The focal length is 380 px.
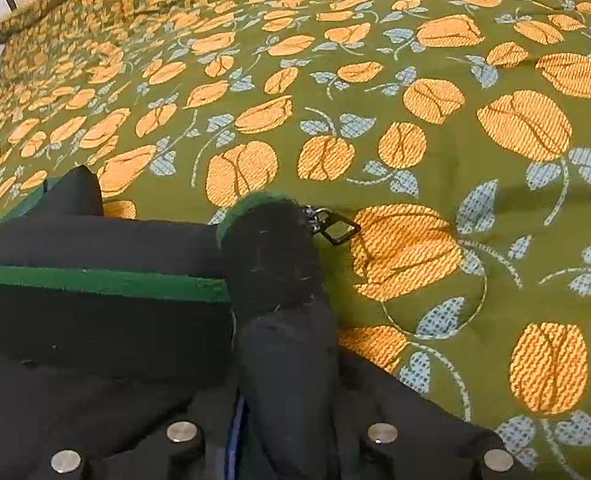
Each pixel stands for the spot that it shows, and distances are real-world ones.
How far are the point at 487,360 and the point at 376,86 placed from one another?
0.511ft

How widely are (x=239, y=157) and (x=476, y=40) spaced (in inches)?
6.88

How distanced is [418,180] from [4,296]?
0.17 metres

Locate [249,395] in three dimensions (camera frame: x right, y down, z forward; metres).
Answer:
(-0.010, 0.036, 0.084)

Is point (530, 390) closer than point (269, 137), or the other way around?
point (530, 390)

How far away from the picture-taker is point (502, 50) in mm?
193

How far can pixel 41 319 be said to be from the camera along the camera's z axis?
0.11 metres

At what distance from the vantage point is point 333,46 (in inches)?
9.70

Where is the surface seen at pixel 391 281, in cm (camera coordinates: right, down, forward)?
(3.5, 1.5, 13.7)

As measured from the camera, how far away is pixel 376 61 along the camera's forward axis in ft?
0.71

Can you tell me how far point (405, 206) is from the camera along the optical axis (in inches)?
6.00

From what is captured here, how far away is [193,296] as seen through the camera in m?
0.11

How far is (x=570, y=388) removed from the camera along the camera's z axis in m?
0.09

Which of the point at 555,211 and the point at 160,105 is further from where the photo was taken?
the point at 160,105

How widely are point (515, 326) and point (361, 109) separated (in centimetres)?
13.2

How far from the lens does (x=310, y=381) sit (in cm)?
8.3

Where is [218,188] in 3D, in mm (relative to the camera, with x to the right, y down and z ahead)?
(-37, -26, 184)

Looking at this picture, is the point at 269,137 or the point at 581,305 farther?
the point at 269,137

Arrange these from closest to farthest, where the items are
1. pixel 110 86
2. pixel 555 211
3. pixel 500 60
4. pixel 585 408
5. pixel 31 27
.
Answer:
pixel 585 408, pixel 555 211, pixel 500 60, pixel 110 86, pixel 31 27

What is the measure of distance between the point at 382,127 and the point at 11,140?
44.9 centimetres

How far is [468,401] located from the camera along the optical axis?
0.10 meters

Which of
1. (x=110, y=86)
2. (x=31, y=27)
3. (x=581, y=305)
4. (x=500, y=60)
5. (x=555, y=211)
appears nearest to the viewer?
(x=581, y=305)

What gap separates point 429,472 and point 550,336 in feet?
0.23
